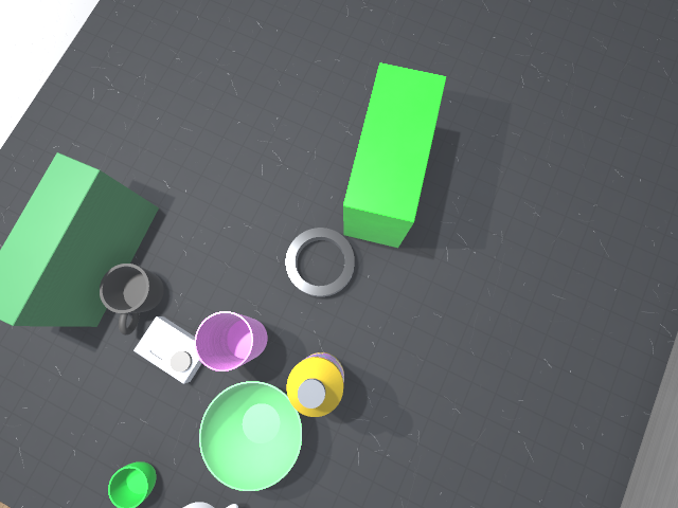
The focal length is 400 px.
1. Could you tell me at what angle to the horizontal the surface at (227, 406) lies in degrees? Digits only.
58
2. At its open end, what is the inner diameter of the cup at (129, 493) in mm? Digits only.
50
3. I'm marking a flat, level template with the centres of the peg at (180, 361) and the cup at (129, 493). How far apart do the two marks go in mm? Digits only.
174
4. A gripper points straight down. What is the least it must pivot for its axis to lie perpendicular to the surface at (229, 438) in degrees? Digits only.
52
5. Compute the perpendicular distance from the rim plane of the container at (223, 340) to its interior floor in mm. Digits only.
114
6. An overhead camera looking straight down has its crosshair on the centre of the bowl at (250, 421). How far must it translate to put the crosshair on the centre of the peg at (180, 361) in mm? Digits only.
145
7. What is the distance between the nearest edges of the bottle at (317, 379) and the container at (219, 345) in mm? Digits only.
55
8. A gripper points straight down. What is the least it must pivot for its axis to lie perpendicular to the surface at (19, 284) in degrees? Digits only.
0
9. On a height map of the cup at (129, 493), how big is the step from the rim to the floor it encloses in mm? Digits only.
34
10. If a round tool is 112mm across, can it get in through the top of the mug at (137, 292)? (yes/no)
No
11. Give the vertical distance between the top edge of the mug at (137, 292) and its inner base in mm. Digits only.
49
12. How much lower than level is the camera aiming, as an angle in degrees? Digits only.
79
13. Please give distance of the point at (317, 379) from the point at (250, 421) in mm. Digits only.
207
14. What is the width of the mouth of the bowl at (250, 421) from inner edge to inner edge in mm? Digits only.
131
